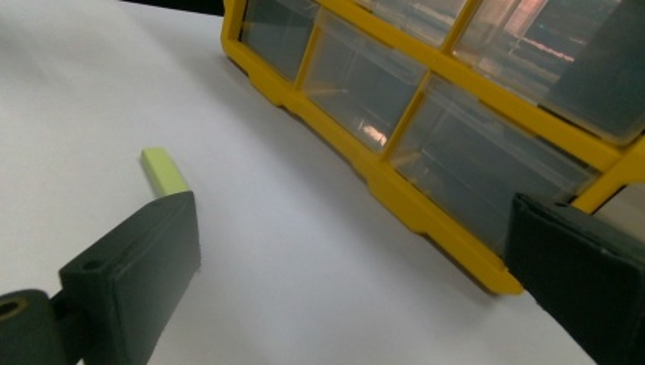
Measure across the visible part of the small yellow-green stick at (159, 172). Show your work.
Physical size: about 1.7 cm
Endpoints: (149, 178), (174, 165)
Size in the image = sqrt((174 - 149)^2 + (178 - 165)^2) = 28 px
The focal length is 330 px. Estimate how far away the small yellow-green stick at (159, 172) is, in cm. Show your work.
Distance = focal length * physical size / size in the image = 330 * 1.7 / 28 = 20.0 cm
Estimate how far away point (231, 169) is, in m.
0.241
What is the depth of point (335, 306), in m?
0.183
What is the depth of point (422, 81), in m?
0.234
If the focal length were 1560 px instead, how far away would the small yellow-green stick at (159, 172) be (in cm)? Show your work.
Distance = focal length * physical size / size in the image = 1560 * 1.7 / 28 = 94.7 cm
